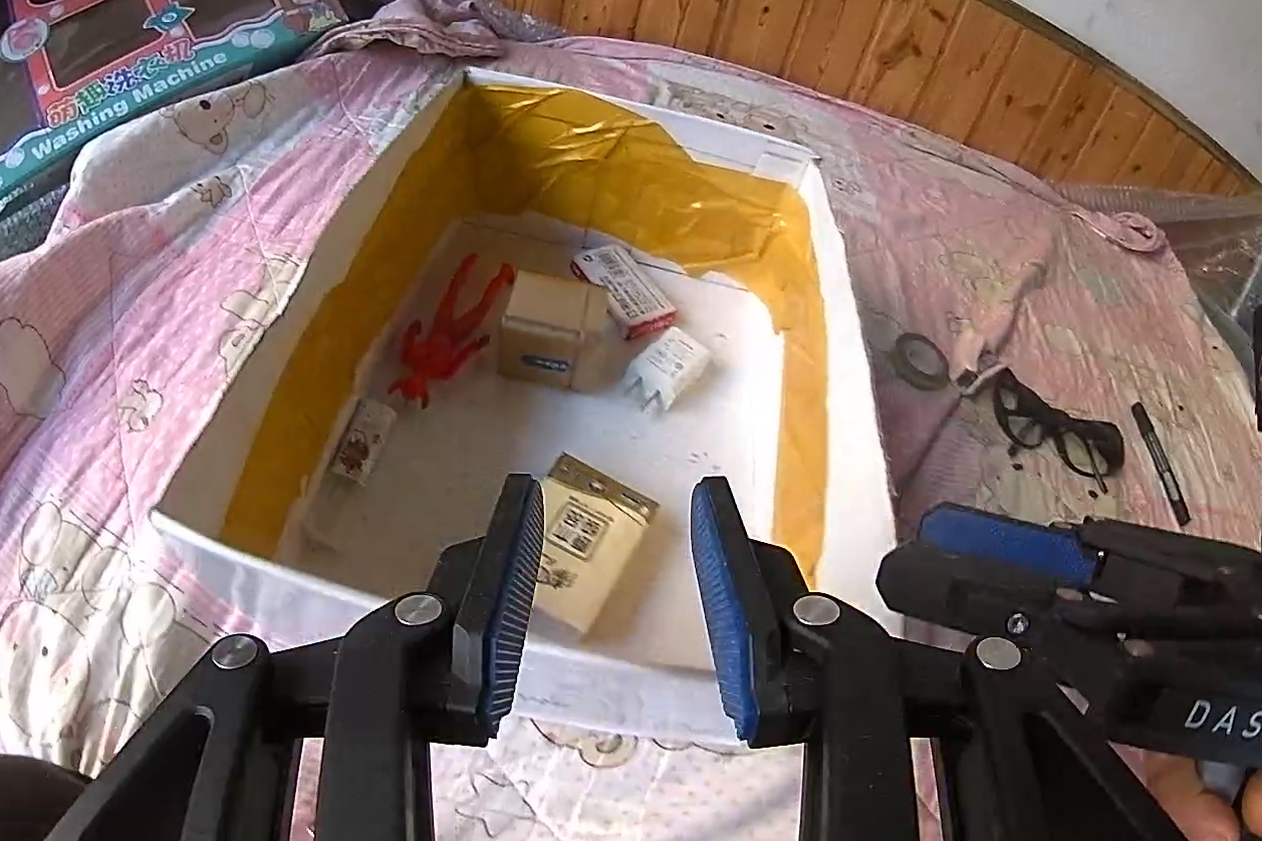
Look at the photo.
The cardboard box near (550, 334) measures 5.2 cm across.
